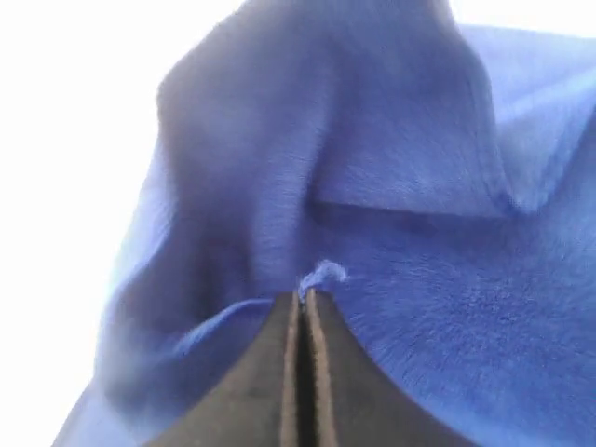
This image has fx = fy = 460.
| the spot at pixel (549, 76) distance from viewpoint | 17 cm |
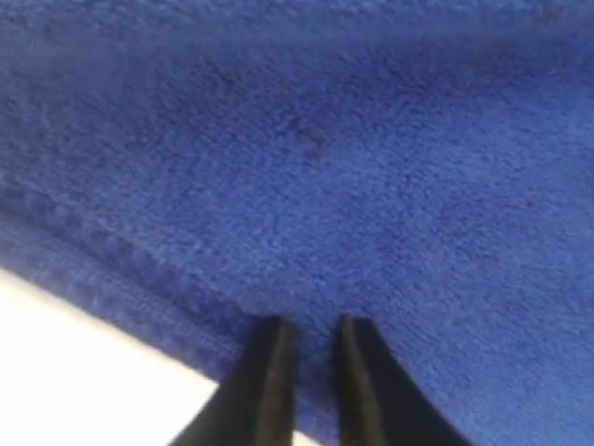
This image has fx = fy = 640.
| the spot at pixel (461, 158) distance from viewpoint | 12 cm |
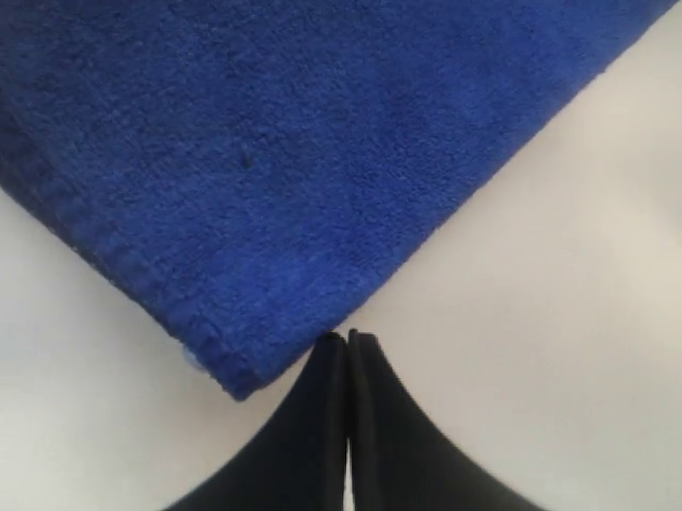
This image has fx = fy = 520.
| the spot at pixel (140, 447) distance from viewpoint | 13 cm |
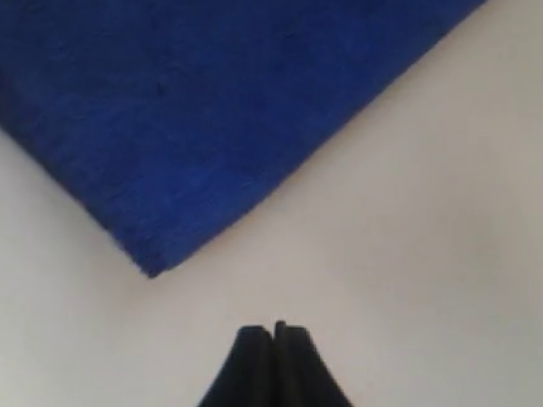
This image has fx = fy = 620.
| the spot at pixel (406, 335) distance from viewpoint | 24 cm |
